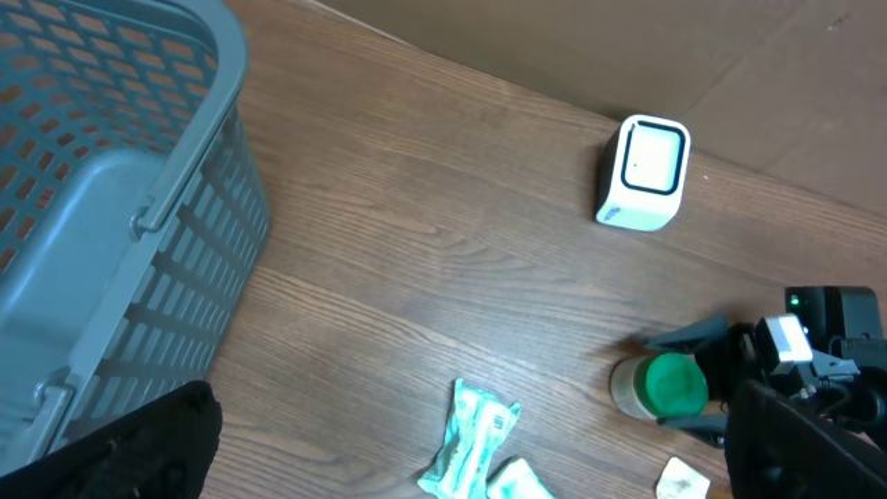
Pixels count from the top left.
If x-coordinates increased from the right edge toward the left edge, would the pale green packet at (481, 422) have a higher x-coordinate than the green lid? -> yes
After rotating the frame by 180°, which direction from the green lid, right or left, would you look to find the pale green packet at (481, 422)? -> right
